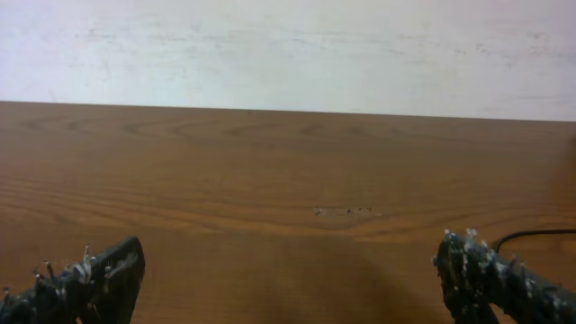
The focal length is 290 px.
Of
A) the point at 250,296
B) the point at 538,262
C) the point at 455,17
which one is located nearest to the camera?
the point at 250,296

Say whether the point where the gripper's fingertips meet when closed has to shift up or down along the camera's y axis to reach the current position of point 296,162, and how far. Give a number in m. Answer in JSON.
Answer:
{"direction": "up", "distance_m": 0.032}

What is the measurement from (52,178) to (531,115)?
84.6 cm

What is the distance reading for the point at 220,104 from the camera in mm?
599

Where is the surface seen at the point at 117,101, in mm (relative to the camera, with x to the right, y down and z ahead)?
(-353, -125, 611)

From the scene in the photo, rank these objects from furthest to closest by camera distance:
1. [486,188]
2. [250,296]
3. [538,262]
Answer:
1. [486,188]
2. [538,262]
3. [250,296]

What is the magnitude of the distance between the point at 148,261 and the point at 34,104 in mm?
564

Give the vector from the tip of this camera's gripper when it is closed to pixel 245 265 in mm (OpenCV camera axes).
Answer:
(-40, 69, 195)

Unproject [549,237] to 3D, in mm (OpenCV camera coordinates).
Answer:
(296, 86, 324)

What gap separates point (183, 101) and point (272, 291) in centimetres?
45.8

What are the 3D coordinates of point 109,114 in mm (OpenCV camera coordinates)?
(-352, -92, 581)

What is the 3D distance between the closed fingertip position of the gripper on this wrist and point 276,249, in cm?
21.9

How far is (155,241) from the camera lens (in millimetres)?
313

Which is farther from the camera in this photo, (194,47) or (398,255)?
(194,47)

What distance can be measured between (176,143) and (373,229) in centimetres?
34.0

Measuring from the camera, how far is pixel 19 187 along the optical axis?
38.6 centimetres

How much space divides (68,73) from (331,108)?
53.9 cm

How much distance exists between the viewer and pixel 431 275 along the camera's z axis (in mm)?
281

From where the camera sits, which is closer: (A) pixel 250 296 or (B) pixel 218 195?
(A) pixel 250 296

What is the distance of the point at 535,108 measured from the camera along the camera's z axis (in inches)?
22.59

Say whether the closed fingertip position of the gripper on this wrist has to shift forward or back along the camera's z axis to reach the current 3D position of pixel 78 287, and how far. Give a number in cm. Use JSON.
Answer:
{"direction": "back", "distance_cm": 2.8}

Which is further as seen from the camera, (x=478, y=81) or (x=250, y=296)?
(x=478, y=81)

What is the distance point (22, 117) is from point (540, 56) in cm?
98.3

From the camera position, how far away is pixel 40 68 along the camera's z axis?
1.932 ft

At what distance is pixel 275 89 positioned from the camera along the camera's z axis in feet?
1.886

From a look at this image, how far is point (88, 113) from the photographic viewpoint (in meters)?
0.584

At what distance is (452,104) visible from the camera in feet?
1.892
